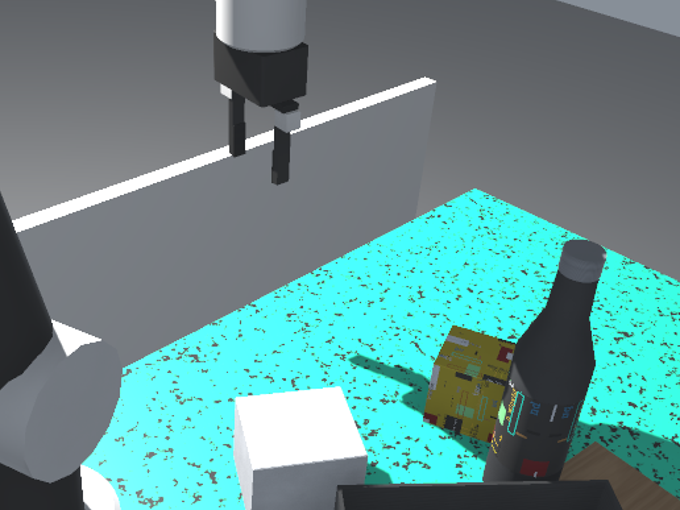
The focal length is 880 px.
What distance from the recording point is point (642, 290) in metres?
1.013

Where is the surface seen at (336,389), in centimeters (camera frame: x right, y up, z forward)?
(-0.3, -11.0, 71.9)

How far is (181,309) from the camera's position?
99.3 cm

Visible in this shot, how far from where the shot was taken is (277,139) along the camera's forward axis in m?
0.739

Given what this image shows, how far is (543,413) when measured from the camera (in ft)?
2.150

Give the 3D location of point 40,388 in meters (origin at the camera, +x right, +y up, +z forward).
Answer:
(-0.170, -0.076, 0.498)

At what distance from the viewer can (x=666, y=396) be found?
2.806ft

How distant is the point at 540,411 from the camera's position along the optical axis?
0.655 meters

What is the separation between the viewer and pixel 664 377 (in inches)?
34.63

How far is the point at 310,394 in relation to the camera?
27.96 inches

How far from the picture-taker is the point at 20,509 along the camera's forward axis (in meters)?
0.566

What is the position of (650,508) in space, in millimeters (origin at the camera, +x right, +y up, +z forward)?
(256, -209, 727)

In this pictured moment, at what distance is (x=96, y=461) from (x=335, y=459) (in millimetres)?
206
